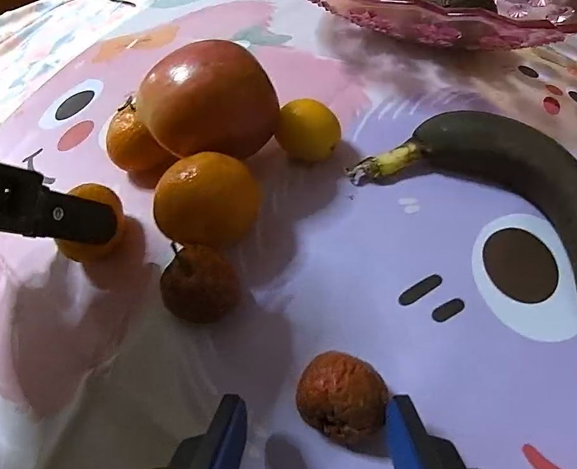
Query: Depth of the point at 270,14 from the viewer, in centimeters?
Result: 33.4 centimeters
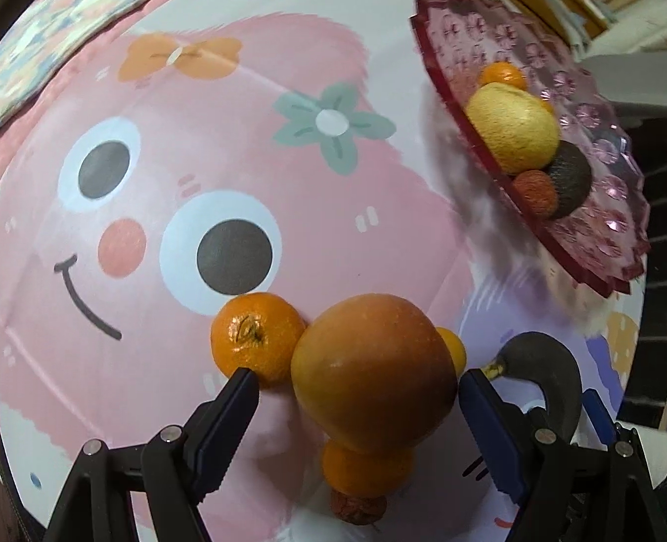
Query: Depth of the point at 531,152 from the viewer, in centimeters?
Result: 14.2 centimeters
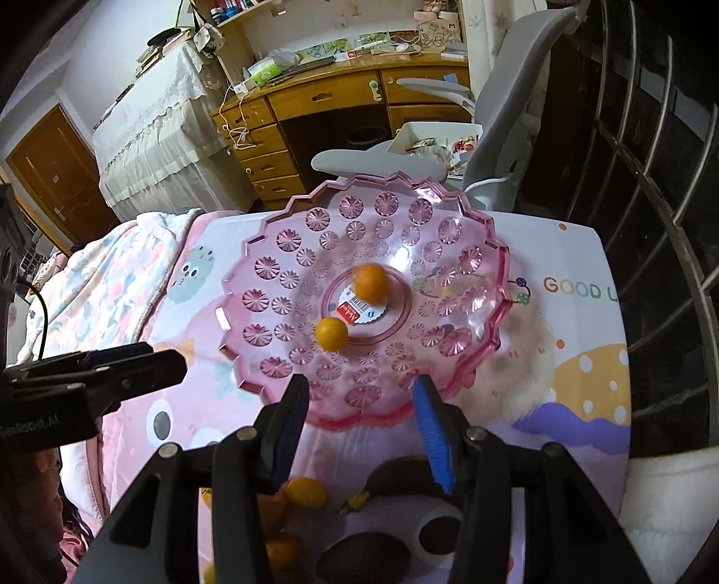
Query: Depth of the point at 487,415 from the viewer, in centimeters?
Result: 20.9 centimeters
